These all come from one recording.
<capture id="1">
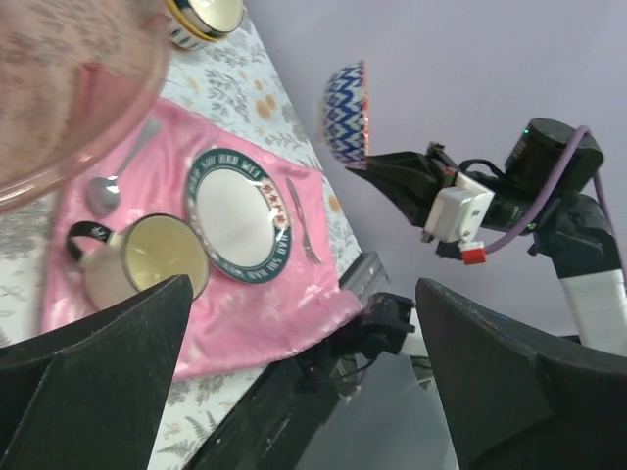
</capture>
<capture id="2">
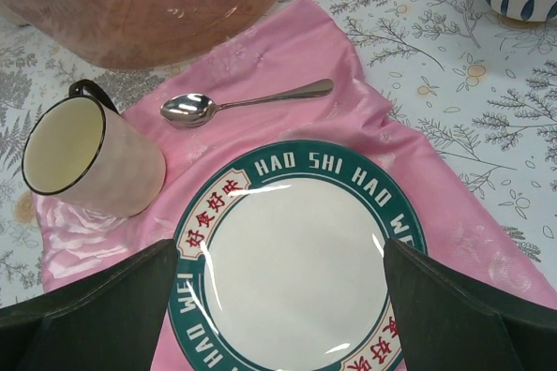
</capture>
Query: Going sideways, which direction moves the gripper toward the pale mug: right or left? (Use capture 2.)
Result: left
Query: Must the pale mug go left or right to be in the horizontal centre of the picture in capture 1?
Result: right
